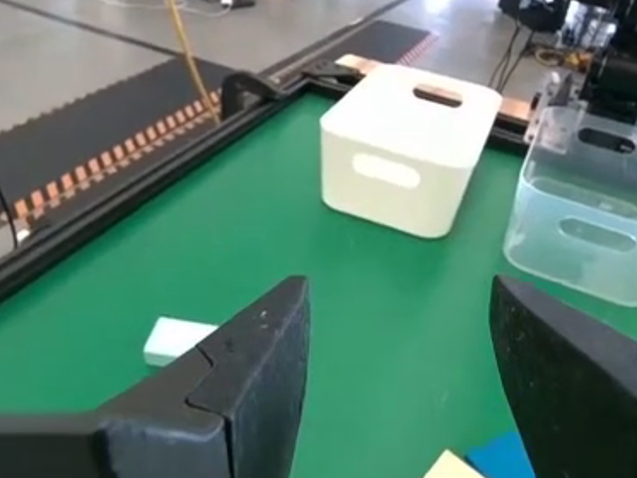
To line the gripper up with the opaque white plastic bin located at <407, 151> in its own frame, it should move 3.7 cm to the right and 5.3 cm down.
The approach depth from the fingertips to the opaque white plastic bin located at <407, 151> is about 34.8 cm.
